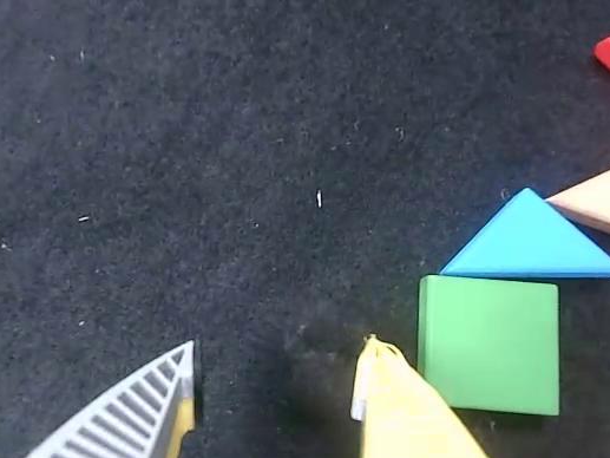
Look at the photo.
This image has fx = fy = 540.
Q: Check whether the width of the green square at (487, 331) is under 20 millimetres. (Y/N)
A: N
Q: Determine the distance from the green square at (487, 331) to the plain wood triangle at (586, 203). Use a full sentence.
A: A string stretched from the green square at (487, 331) to the plain wood triangle at (586, 203) would measure 47 millimetres.
